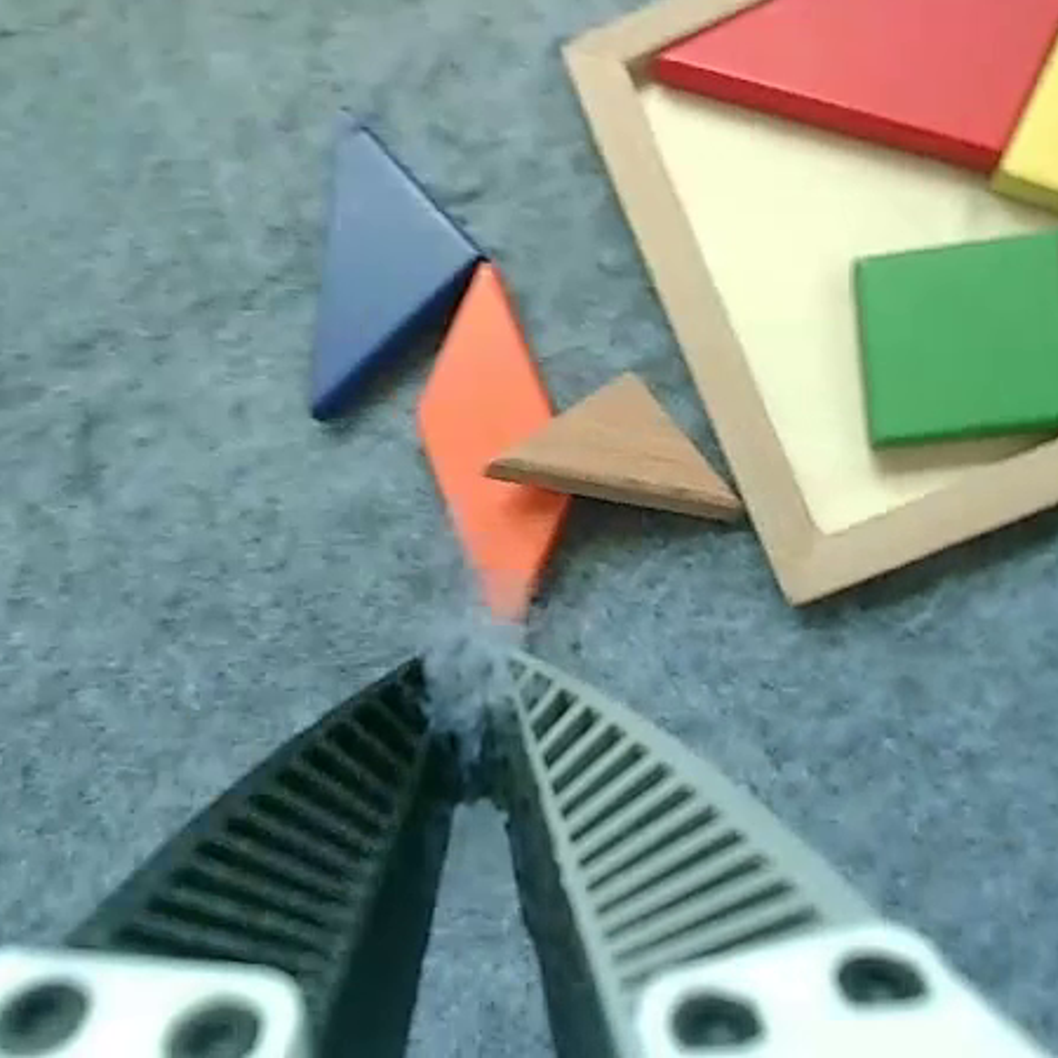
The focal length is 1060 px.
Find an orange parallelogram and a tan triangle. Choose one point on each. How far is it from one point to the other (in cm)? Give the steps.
Orange parallelogram: at (494, 424), depth ≈ 19.9 cm
Tan triangle: at (619, 454), depth ≈ 18.8 cm
Gap across the image ≈ 2.3 cm
Depth gap = 19.9 - 18.8 = 1.1 cm
Straight-line distance = √(gap across the image² + depth gap²) = √(2.3² + 1.1²) = 2.5 cm
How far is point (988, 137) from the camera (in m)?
0.184
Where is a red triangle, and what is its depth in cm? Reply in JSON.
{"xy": [901, 36], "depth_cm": 19.1}
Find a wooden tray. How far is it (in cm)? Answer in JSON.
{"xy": [701, 330], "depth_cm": 19.4}
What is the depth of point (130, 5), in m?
0.242
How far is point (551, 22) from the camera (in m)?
0.218
